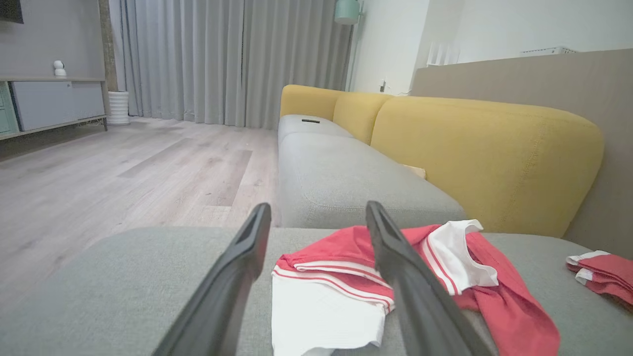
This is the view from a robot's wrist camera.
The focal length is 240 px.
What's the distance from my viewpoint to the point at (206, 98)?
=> Roughly 11.0 feet from the viewpoint.
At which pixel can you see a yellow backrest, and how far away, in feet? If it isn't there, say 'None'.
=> (484, 153), 2.6 feet
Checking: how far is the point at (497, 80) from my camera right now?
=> Roughly 3.6 feet.
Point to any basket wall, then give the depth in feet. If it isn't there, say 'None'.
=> None
